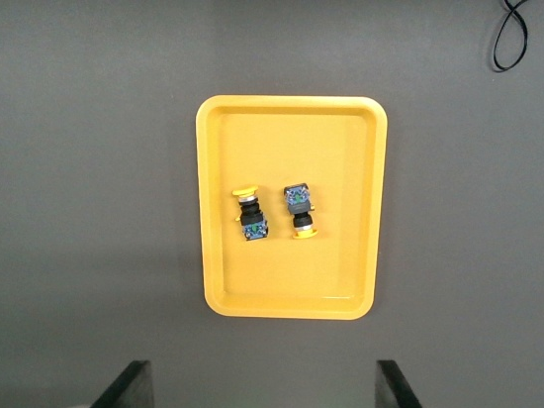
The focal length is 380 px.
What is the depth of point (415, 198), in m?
0.58
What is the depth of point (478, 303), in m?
0.62
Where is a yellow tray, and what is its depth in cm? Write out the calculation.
Position in the image: (271, 143)
Edge pixels: (288, 317), (291, 97)
Apparent size = sqrt((291 - 288)^2 + (317 - 97)^2) = 220 px
Real size ≈ 33.2 cm
Distance = focal length * real size / apparent size = 380 * 33.2 / 220 = 57.3 cm
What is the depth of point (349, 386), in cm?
67.3
